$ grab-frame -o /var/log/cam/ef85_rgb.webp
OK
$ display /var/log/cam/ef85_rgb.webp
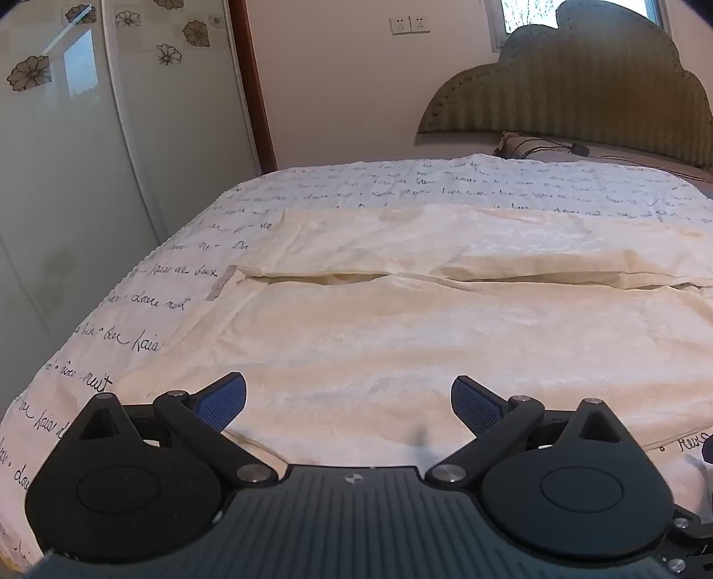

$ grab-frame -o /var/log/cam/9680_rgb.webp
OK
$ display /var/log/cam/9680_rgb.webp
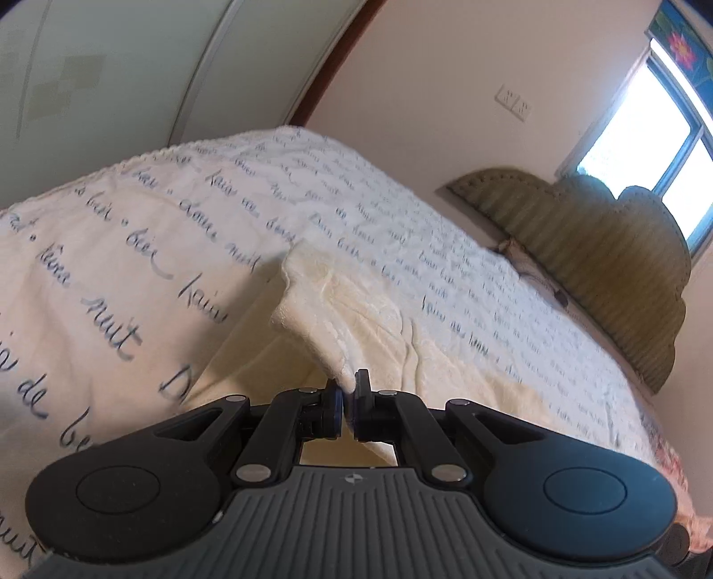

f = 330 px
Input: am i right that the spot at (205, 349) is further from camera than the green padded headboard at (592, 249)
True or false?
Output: False
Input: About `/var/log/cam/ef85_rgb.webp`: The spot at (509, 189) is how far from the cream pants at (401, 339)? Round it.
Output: 43cm
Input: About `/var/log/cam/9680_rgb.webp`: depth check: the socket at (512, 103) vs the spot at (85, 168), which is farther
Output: The socket at (512, 103) is further away.
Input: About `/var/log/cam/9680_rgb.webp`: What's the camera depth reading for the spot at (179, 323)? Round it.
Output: 19cm, roughly.
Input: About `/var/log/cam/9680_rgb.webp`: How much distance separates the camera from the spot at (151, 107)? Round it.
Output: Close to 55cm.
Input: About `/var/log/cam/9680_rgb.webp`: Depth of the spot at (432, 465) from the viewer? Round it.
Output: The camera is 6cm from the spot at (432, 465).
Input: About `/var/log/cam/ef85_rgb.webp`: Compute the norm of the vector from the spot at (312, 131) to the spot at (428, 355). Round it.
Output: About 150cm.
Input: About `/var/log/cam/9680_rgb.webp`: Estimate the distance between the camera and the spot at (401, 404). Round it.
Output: Close to 10cm.
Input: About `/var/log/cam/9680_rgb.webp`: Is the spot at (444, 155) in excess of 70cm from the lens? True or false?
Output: True
